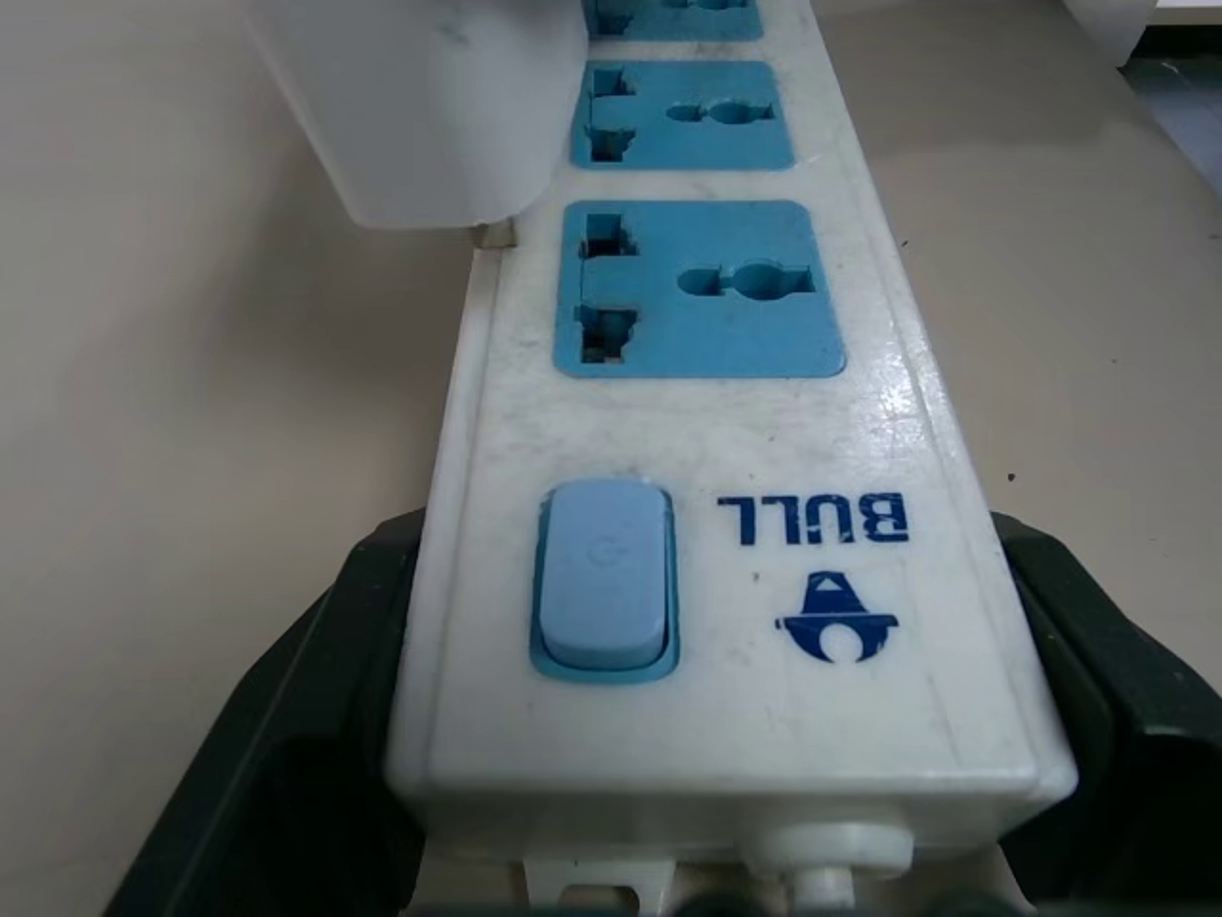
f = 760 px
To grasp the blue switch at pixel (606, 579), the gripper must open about 1.3 cm.
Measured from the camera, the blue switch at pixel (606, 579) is 6.4 cm away.
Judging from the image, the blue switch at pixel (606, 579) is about 1.8 cm long.
